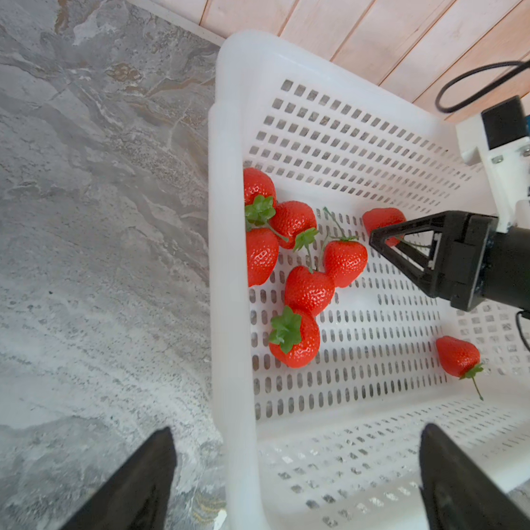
[request] Measured only along the gripper's pointing direction, how far away from the fingertips is the white basket located at <321, 427>? No need to be exact.
[reply] About 110 mm, forward only.
[request] Find the left/right offset of the white basket located at <321, 427> relative to the tips of the gripper. No need to be exact.
[reply] Estimate: 20 mm right.
